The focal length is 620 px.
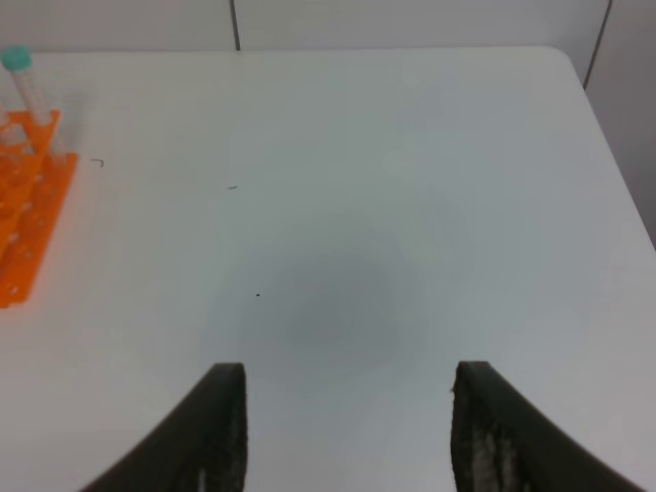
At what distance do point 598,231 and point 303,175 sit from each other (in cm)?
24.3

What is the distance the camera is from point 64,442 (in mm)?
95

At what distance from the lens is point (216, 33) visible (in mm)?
677

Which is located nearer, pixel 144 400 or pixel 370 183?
pixel 144 400

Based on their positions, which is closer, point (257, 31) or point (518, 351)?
point (518, 351)

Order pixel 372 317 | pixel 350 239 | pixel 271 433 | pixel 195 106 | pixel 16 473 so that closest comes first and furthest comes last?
pixel 16 473 < pixel 271 433 < pixel 372 317 < pixel 350 239 < pixel 195 106

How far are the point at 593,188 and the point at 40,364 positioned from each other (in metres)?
0.446

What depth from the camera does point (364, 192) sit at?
1.715 feet

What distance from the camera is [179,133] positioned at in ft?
1.922

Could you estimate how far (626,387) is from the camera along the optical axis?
10.3cm

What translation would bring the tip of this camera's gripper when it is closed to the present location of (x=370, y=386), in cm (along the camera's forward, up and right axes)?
(27.4, -5.6, 2.4)

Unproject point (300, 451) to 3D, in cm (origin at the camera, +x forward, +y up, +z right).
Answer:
(36.6, -11.8, -1.4)

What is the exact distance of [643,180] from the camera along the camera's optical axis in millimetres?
835

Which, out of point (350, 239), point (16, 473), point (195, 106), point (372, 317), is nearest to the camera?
point (16, 473)

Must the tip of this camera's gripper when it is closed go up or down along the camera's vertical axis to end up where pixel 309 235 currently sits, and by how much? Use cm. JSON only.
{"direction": "up", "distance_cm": 4.3}

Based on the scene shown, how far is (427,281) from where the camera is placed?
1.484 ft

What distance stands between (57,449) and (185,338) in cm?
33.6

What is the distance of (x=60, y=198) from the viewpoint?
503 millimetres

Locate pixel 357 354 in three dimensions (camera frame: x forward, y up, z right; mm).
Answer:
(411, -69, 21)

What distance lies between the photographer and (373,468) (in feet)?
1.176

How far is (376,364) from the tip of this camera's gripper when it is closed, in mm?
290

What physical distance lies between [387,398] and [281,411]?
2.64 inches

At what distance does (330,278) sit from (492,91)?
29.5 cm

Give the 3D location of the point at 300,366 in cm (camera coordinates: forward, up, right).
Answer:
(40.5, -7.6, -1.6)

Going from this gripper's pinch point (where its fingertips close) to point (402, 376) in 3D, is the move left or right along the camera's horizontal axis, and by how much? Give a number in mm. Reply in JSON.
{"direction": "right", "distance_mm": 45}

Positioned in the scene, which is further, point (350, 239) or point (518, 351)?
point (350, 239)

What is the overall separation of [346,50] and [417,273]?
1.084 ft
